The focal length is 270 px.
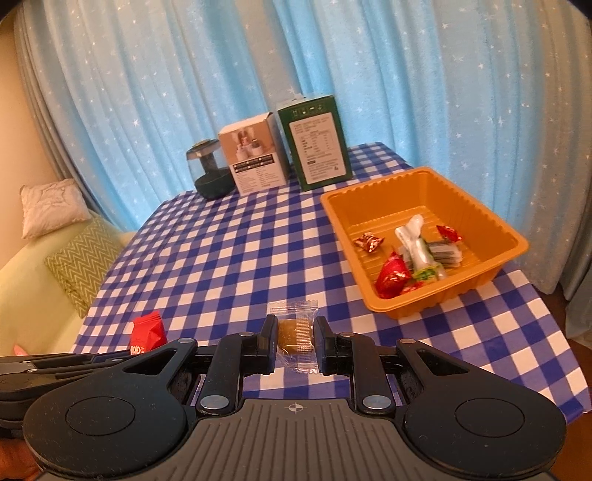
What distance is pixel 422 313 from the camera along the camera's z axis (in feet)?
0.970

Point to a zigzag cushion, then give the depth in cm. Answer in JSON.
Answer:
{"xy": [81, 262], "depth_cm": 105.0}

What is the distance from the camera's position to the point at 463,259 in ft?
1.103

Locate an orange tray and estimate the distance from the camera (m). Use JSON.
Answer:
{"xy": [477, 207], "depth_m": 0.316}

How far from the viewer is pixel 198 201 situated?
0.796 metres

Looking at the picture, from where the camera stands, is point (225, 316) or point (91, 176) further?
point (91, 176)

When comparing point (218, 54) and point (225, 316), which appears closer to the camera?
point (225, 316)

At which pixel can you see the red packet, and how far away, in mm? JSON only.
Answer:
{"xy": [148, 331], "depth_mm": 188}

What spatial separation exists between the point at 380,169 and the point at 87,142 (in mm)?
1448

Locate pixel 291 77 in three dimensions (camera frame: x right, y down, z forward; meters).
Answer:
(-0.010, -0.534, 0.703)

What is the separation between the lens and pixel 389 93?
2.403 ft

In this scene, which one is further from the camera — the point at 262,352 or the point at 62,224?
the point at 62,224

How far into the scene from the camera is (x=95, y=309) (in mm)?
490

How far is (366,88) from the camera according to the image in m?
0.699

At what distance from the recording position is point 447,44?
0.539m

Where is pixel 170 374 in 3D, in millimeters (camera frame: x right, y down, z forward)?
(-34, 32, 65)

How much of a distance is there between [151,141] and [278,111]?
2.578 ft

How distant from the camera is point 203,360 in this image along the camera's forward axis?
3.31 inches

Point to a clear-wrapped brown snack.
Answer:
(294,333)

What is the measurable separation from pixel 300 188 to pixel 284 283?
0.978ft

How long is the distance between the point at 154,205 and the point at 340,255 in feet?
3.870
